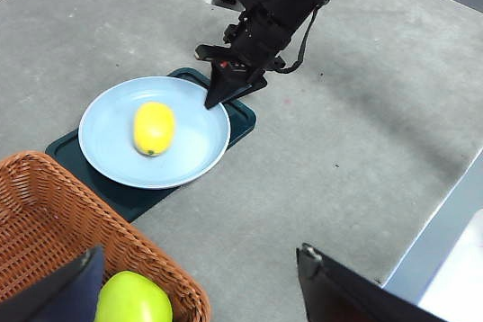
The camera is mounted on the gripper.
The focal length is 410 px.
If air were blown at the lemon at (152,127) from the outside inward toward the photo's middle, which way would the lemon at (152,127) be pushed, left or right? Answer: right
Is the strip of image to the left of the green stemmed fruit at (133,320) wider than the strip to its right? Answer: no
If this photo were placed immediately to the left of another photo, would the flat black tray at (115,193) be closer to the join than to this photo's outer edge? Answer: no
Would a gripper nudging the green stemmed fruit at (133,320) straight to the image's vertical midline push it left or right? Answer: right
